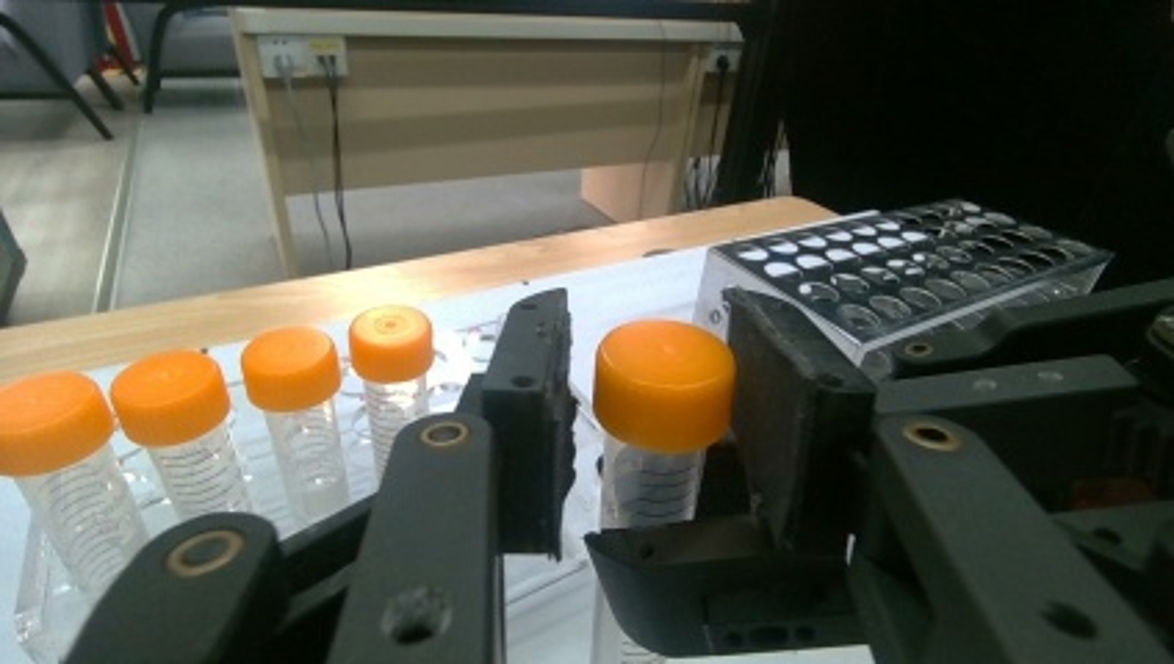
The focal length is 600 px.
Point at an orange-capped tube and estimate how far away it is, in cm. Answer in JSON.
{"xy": [394, 352], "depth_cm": 14.8}
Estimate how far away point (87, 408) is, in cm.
12.2
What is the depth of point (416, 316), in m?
0.16
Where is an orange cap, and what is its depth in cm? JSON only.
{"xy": [663, 402], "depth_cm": 9.3}
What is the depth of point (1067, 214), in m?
0.96
